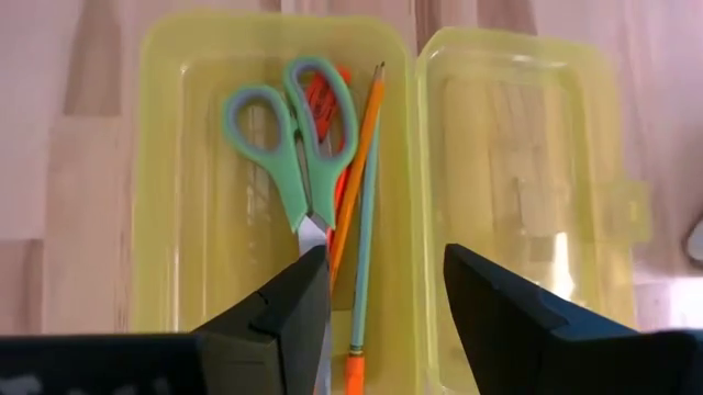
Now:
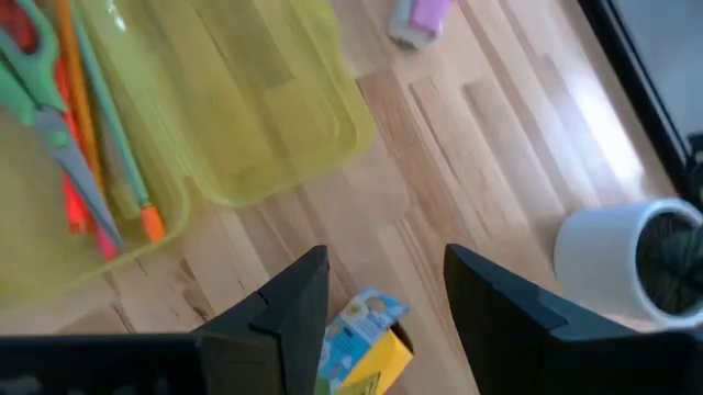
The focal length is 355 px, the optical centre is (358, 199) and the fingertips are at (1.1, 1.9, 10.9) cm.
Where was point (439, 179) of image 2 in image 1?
out of view
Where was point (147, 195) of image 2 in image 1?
[362, 343]
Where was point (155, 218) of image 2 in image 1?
[360, 372]
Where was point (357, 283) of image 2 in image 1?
out of view
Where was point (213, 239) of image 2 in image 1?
out of view
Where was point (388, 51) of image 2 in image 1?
[673, 268]
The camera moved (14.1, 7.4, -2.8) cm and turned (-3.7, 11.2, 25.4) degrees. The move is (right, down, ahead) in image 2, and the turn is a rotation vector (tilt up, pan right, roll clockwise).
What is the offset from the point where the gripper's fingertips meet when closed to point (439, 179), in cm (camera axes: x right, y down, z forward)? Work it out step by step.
In image 1: out of view, so can't triangulate
Depth by eye ≈ 31.5 cm
Right of the camera = (x - centre x) × depth / focal length = (439 - 358) × 31.5 / 355 = 7.2 cm
Down from the camera = (y - centre y) × depth / focal length = (179 - 199) × 31.5 / 355 = -1.8 cm
Offset = (right, down, depth) - fingertips = (7.2, -1.8, 31.5) - (1.1, 1.9, 10.9) = (6.1, -3.7, 20.6) cm
Would closing now pinch that exact spot? no
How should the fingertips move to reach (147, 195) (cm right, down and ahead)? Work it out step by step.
In image 1: (362, 343)
Lens distortion: small
Without the rotation = (362, 343) rotated by (3.7, -11.2, -25.4) degrees = (351, 317)
Parallax in x = 351 - 147 = 204 px
Pixels from centre = 351 - 358 = -7 px
Depth = (focal length × move right - pixels from centre × move ahead) / parallax = (355 × 14.1 - (-7) × (-2.8)) / 204 = (5005.5 - 19.6) / 204 = 4985.9 / 204 = 24.4 cm
Right of the camera ≈ -14.6 cm
Down from the camera ≈ -0.2 cm
Offset = (right, down, depth) - fingertips = (-14.6, -0.2, 24.4) - (1.1, 1.9, 10.9) = (-15.7, -2.1, 13.5) cm
Would closing now pinch that exact spot? no
